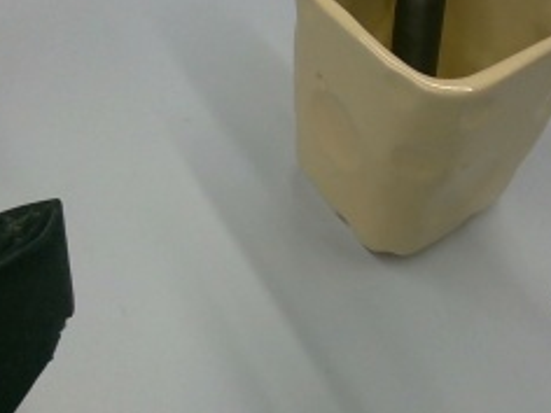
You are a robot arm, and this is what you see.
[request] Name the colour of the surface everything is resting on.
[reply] Pale grey-white
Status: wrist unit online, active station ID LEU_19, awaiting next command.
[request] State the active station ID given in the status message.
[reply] LEU_19
[request] quick check: the cup seen at (433, 127) or the point at (507, 257) closer to cam?
[reply] cup seen at (433, 127)
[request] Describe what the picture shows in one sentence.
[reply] A glossy cream-coloured container with a dark rod-like object in it stands on a pale surface, with a dark gripper finger at the left edge.
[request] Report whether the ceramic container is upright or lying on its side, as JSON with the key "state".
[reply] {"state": "upright"}
